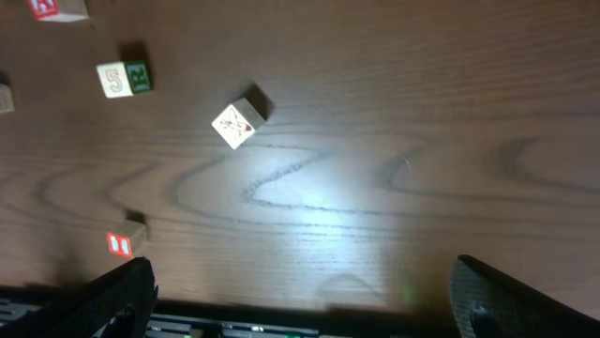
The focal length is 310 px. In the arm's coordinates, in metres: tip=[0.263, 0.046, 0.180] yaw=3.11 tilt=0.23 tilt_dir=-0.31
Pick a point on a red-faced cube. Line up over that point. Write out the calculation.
Red-faced cube: at (61, 14)
Spot straight below the gripper: (347, 131)
Error right in the picture ≈ -0.254 m
Error up in the picture ≈ 0.097 m
Picture right, in the arm's axes = (cos(yaw), sin(yaw)) = (cos(3.11), sin(3.11)) = (-1.000, 0.032)
Picture up, in the arm's axes = (-sin(yaw), cos(yaw)) = (-0.032, -1.000)
Move = error right * picture right + error up * picture up = -0.254 * (-1.000, 0.032) + 0.097 * (-0.032, -1.000) = (0.251, -0.105) m
Goal = tip + move = (0.263, 0.046) + (0.251, -0.105) = (0.514, -0.059) m
Distance to move = sqrt(0.251^2 + (-0.105)^2) = 0.272 m
Lined up before the move (within 0.02 m)? 0.272 >= 0.02, so no
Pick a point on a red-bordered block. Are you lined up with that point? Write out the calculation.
Red-bordered block: at (119, 247)
Spot straight below the gripper: (347, 131)
Error right in the picture ≈ -0.255 m
Error up in the picture ≈ -0.151 m
Picture right, in the arm's axes = (cos(yaw), sin(yaw)) = (cos(3.11), sin(3.11)) = (-1.000, 0.032)
Picture up, in the arm's axes = (-sin(yaw), cos(yaw)) = (-0.032, -1.000)
Move = error right * picture right + error up * picture up = -0.255 * (-1.000, 0.032) + (-0.151) * (-0.032, -1.000) = (0.260, 0.143) m
Goal = tip + move = (0.263, 0.046) + (0.260, 0.143) = (0.523, 0.189) m
Distance to move = sqrt(0.260^2 + 0.143^2) = 0.297 m
Lined up (within 0.02 m)? 0.297 >= 0.02, so no
